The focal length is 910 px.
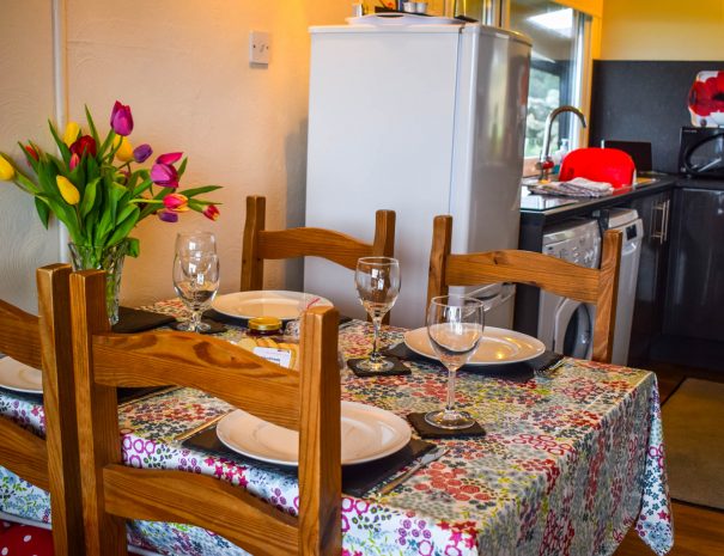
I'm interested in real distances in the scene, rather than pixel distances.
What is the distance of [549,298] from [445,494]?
1.84 metres

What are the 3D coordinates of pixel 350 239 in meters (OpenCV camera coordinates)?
(-0.03, -0.09, 2.16)

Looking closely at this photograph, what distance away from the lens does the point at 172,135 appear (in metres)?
2.22

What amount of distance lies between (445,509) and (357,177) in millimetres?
1597

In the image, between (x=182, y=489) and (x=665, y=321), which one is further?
(x=665, y=321)

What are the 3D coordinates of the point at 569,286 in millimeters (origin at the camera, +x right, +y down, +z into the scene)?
(419, 17, 1835)

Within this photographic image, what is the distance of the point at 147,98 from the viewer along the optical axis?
2129 millimetres

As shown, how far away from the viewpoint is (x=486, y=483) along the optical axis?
1.13 m

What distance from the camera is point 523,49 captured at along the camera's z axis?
8.41 ft

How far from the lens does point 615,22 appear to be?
16.3ft

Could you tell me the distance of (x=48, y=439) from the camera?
1163mm

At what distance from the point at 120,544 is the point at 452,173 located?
151cm

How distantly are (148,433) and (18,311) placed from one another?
0.80 feet

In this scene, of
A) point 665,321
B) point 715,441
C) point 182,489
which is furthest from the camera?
point 665,321

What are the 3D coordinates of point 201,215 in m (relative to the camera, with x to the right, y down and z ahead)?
(-0.42, -0.16, 2.36)

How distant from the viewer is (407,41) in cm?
242

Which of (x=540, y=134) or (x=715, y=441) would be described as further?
(x=540, y=134)

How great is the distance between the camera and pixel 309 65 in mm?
2719

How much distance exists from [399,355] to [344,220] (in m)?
0.95

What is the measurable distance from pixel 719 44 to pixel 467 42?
293cm

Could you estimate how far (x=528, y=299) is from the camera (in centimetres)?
280

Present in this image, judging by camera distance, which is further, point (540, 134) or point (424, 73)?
point (540, 134)

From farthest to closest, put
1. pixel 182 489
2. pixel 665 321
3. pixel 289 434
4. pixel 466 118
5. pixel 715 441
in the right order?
pixel 665 321, pixel 715 441, pixel 466 118, pixel 289 434, pixel 182 489
